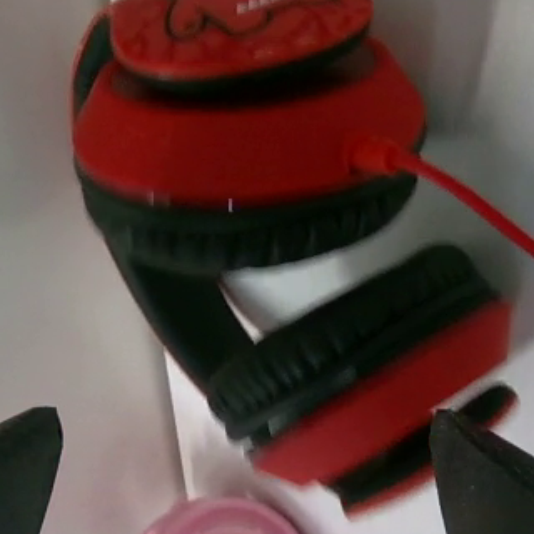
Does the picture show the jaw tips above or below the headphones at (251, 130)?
Below.
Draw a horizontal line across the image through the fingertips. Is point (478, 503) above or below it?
Below.
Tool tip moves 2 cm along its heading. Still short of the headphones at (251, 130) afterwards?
Yes.
